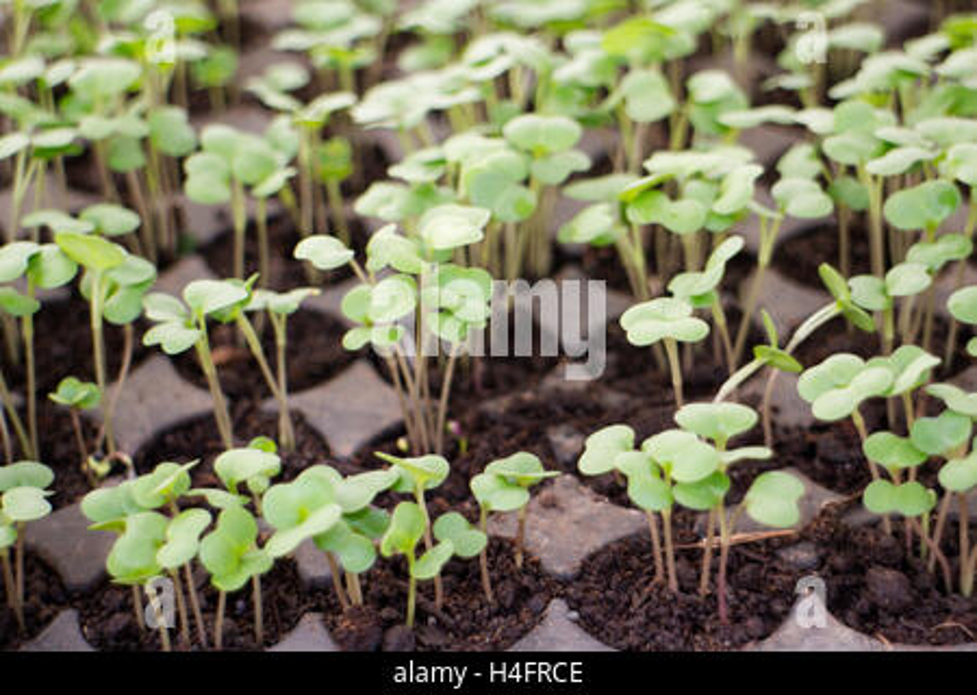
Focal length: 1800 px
The distance from the camera to pixel [313, 487] is 36.2 centimeters.
The difference in camera distance, pixel [320, 372] minus the sprout at pixel [402, 298], is 8.7 centimeters.
The depth of pixel [821, 537] is 40.6 centimeters.
The depth at pixel [313, 502] is 36.0 centimeters.
